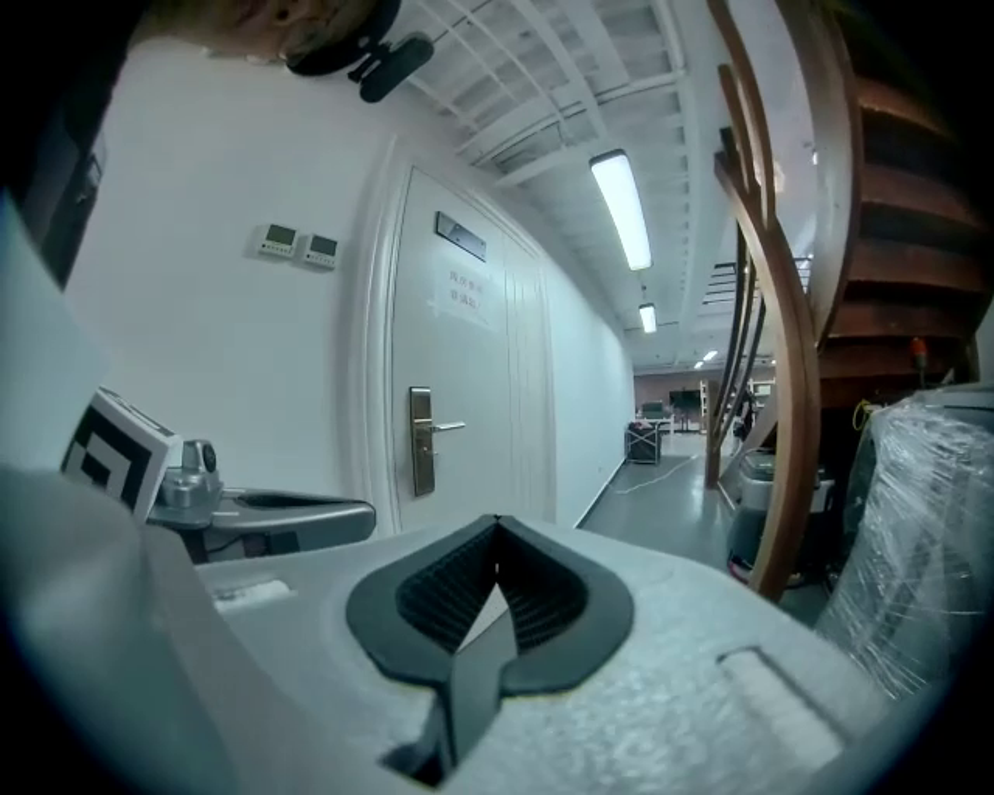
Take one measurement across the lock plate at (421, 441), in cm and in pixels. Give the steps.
Real size ≈ 33.1 cm
Edges: (421, 386), (427, 493)
Size in the image = sqrt((427 - 421)^2 + (493 - 386)^2) = 107 px
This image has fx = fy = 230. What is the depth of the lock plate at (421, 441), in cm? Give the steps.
Distance from the camera = focal length * real size / size in the image = 230 * 33.1 / 107 = 71.1 cm
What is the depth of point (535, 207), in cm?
143.5
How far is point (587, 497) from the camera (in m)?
1.94
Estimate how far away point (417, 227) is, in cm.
68.0
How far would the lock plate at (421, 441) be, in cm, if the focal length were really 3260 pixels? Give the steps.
Distance from the camera = focal length * real size / size in the image = 3260 * 33.1 / 107 = 1008.5 cm
